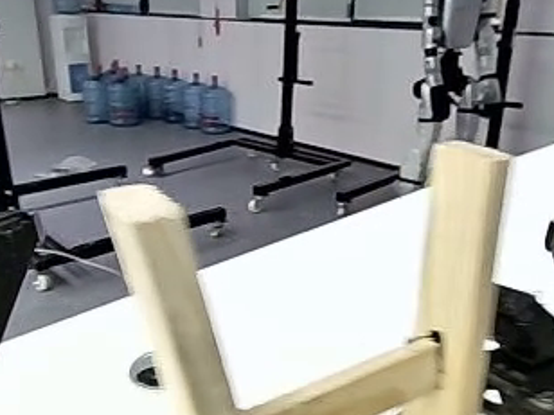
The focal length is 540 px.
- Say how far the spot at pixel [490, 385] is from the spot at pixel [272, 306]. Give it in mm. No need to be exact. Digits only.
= 307
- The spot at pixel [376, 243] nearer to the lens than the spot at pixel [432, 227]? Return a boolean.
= false
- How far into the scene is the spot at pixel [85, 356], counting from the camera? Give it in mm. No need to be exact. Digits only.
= 502
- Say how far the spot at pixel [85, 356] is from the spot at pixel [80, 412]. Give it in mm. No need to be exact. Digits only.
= 72
